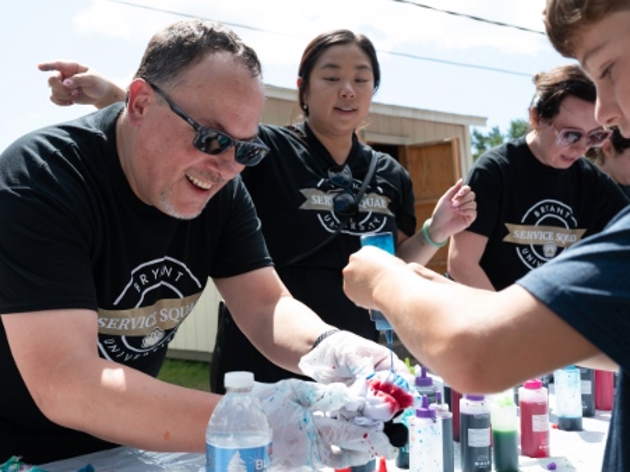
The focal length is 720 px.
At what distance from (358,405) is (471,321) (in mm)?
687

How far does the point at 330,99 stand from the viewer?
352 centimetres

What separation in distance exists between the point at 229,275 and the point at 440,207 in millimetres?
1220

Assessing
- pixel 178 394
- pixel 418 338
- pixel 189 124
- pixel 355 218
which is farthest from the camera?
pixel 355 218

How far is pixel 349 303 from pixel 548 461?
4.41ft

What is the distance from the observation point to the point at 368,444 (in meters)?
1.72

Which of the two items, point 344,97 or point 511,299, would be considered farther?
point 344,97

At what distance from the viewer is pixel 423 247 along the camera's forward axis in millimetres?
3565

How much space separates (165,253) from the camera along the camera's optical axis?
2347 millimetres

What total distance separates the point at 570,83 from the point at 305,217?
1.41m

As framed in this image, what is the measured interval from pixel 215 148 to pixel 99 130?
38 centimetres

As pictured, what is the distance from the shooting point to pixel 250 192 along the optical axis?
3361mm

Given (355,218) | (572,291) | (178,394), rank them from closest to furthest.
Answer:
1. (572,291)
2. (178,394)
3. (355,218)

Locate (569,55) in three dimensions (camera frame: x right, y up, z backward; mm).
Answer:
(499, 355, -1401)

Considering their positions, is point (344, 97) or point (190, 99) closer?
point (190, 99)

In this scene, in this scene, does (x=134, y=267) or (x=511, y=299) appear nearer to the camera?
(x=511, y=299)

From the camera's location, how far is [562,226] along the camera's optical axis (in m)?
3.56

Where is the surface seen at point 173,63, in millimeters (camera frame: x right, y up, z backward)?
(-431, 528, -2228)

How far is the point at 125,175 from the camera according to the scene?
225 cm

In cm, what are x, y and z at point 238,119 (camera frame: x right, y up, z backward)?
(-24, 36, -225)

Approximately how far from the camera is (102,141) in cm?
226

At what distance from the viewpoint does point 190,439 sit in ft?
5.78

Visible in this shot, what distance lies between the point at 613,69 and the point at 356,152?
8.06 feet
